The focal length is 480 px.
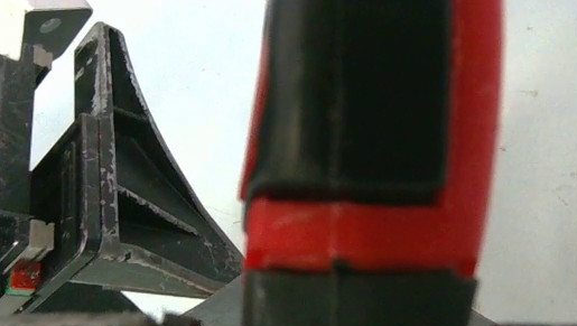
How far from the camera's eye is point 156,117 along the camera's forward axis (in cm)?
45.5

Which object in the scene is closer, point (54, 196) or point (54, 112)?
point (54, 196)

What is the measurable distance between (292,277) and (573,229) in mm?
334

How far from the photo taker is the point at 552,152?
356mm

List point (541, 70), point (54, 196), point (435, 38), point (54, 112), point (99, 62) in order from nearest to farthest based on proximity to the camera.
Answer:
point (435, 38), point (54, 196), point (99, 62), point (541, 70), point (54, 112)

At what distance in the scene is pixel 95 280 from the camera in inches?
5.99

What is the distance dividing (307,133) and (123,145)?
0.153m

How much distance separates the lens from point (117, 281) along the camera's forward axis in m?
0.157

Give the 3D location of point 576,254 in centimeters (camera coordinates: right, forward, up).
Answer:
(19.3, 30.2, -6.1)

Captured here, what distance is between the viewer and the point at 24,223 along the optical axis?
14.7cm

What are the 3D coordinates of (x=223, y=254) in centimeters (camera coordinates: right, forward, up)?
(-2.5, 19.2, -3.6)

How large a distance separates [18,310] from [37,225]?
29 millimetres

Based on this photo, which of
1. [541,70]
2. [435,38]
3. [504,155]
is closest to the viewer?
[435,38]

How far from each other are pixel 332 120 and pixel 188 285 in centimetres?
14.0

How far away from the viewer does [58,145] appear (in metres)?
0.170

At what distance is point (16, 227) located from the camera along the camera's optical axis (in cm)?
14.5

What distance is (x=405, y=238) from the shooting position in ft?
0.148

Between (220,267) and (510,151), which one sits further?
(510,151)

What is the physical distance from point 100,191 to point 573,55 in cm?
43.0

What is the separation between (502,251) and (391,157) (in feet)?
1.007

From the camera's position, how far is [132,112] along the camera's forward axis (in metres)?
0.188

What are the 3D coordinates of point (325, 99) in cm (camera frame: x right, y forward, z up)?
(0.4, 4.5, 0.6)

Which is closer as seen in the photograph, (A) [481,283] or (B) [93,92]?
(B) [93,92]
